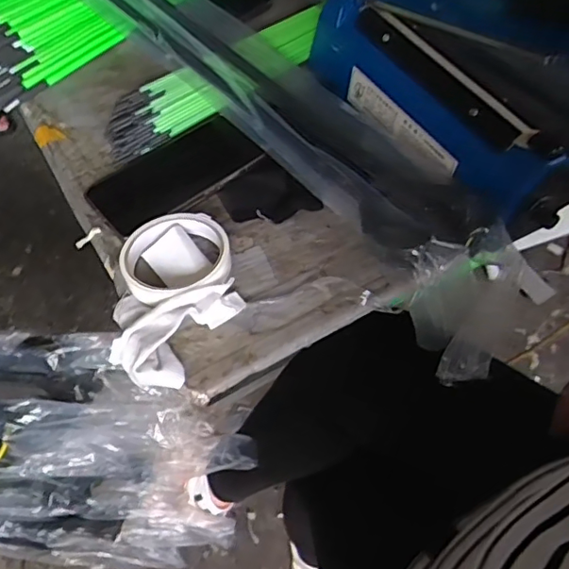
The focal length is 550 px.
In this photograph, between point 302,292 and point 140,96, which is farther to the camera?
point 140,96

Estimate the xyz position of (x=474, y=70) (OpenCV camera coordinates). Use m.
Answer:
(0.173, -0.196, 0.519)

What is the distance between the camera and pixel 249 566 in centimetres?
102.1

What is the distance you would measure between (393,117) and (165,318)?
27.4 cm

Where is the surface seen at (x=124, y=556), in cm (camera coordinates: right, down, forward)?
(-17.4, 29.5, 58.6)

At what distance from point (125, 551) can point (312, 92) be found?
515 millimetres

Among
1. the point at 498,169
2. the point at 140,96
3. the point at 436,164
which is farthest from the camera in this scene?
the point at 140,96

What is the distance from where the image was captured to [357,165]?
1.543 feet

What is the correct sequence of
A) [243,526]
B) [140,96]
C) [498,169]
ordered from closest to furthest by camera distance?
[498,169]
[140,96]
[243,526]

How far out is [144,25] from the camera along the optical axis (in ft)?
1.883

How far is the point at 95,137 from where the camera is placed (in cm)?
54.2

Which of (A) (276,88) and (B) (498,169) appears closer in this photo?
(B) (498,169)

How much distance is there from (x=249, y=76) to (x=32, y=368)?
40.6cm

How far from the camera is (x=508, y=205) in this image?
0.424 metres

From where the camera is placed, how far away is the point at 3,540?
1.843ft

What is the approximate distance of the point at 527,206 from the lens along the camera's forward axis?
1.421 ft

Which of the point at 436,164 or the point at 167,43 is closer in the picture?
the point at 436,164

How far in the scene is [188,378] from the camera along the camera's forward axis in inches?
15.71

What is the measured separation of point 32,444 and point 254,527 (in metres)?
0.603

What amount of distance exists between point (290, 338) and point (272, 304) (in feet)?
0.103

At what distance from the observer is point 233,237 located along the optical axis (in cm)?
47.2

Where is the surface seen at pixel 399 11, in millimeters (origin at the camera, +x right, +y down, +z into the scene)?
(98, -234, 484)

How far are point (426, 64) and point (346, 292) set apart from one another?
208 millimetres
